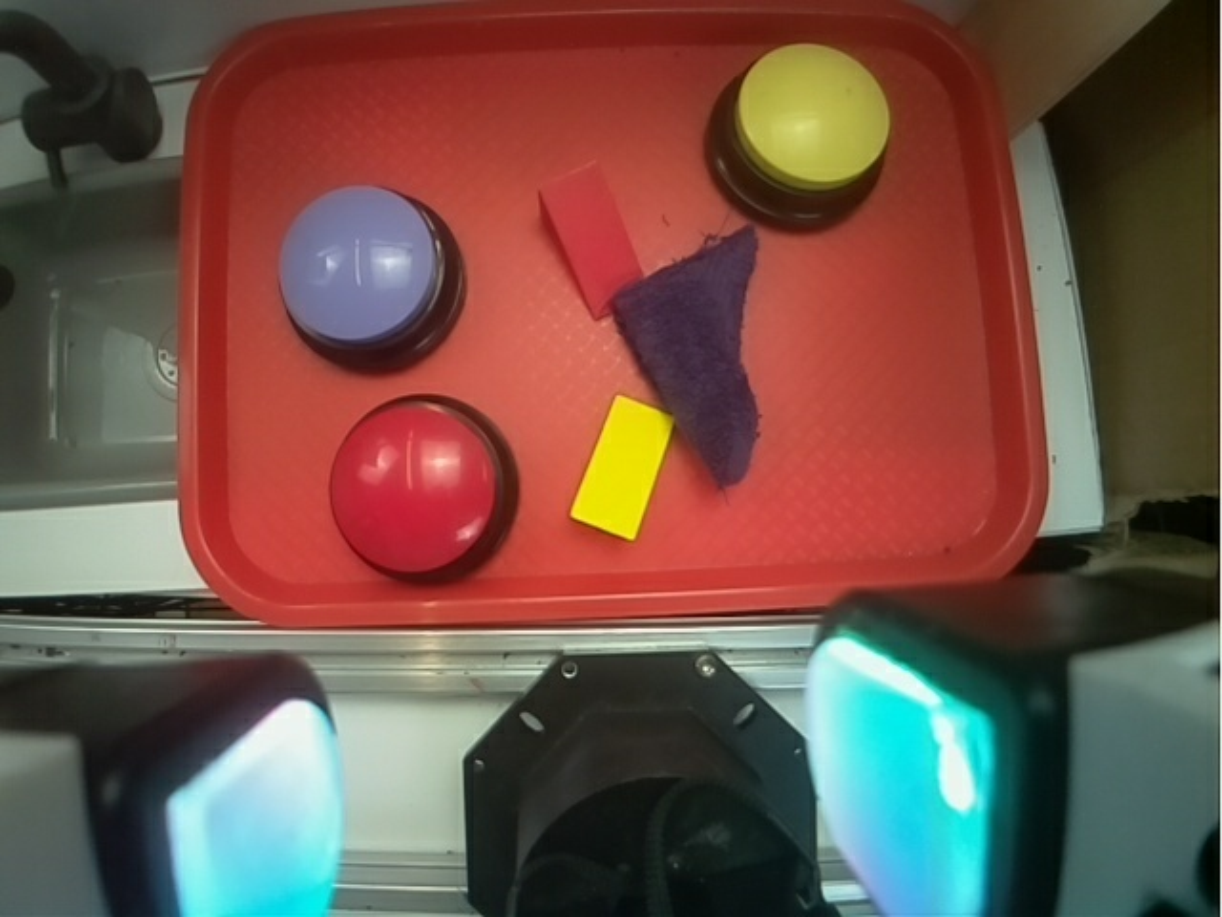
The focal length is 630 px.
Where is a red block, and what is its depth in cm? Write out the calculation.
Position in the image: (589, 237)
Edges: (564, 175), (617, 291)
Apparent size = √((617 - 564)² + (291 - 175)²) = 128 px
True size ≈ 5.7 cm
Distance = focal length × true size / apparent size = 630 × 5.7 / 128 = 28.1 cm
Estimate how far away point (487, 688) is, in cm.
29.2
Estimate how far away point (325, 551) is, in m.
0.30
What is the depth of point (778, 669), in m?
0.29
